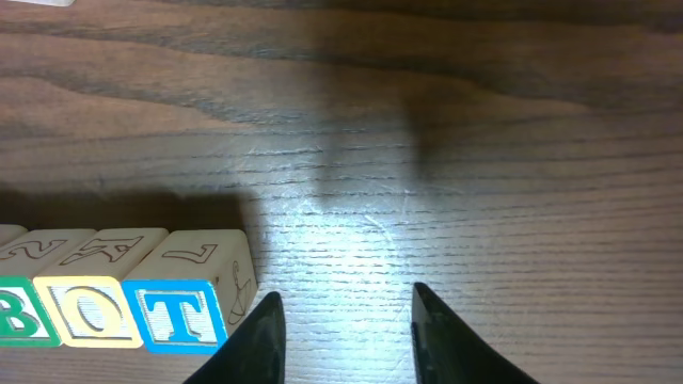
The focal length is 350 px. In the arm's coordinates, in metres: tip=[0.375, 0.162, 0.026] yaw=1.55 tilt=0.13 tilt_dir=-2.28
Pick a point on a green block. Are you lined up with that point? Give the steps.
Green block: pixel (27, 329)
Spot straight below the gripper: (347, 252)
Gap right in the image ≈ -0.106 m
Gap up in the image ≈ -0.020 m
Image right, in the arm's axes = (cos(yaw), sin(yaw)) = (cos(1.55), sin(1.55)) = (0.021, 1.000)
Image up, in the arm's axes = (-sin(yaw), cos(yaw)) = (-1.000, 0.021)
Move = gap right × image right + gap up × image up = -0.106 × (0.021, 1.000) + (-0.020) × (-1.000, 0.021) = (0.018, -0.106) m
Goal = tip + move = (0.375, 0.162) + (0.018, -0.106) = (0.393, 0.056) m
Distance to move = √(0.018² + (-0.106)²) = 0.108 m
Lined up (within 0.02 m)? 0.108 ≥ 0.02, so no
